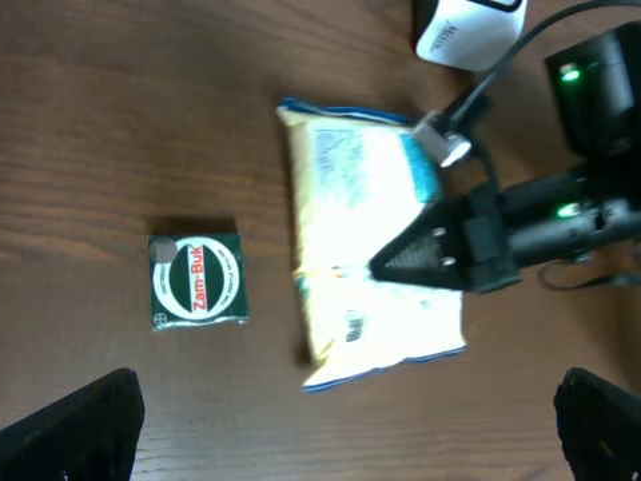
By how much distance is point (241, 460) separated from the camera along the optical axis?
0.31 metres

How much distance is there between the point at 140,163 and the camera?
0.33 metres

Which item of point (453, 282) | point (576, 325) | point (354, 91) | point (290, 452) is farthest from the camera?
point (576, 325)

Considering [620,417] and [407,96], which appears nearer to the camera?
[620,417]

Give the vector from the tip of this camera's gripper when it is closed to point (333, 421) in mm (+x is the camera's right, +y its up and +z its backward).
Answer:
(6, -106, -239)

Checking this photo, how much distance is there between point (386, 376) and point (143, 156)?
0.25m

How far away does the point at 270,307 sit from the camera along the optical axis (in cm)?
33.5

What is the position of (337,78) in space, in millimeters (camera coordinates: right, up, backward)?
(15, 144, -384)

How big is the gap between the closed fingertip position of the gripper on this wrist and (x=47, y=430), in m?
0.05

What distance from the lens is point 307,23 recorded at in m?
0.38

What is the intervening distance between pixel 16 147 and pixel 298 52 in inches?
8.83

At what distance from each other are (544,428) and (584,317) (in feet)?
0.39

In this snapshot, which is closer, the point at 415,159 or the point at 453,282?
the point at 453,282

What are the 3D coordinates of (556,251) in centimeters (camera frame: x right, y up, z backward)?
(14.9, -0.7, -26.5)

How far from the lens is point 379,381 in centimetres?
35.0

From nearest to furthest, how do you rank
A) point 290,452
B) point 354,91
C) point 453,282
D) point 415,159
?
point 453,282 < point 290,452 < point 415,159 < point 354,91

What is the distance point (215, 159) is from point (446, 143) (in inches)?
6.87

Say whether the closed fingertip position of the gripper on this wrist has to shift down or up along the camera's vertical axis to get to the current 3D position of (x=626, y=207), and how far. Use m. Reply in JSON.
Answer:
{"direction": "up", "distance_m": 0.053}

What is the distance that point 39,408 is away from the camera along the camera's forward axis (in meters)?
0.28

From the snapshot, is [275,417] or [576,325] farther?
[576,325]

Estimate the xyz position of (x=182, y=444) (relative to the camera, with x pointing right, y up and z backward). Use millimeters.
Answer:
(-94, -140, -302)

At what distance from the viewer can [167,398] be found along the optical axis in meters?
0.30

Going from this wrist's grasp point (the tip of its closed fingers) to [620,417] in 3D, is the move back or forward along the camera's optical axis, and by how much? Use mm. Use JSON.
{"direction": "back", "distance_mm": 23}

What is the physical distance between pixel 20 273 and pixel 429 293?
0.29 meters

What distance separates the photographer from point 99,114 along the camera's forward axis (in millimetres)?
322

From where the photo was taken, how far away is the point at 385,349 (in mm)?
324

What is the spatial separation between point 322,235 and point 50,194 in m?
0.19
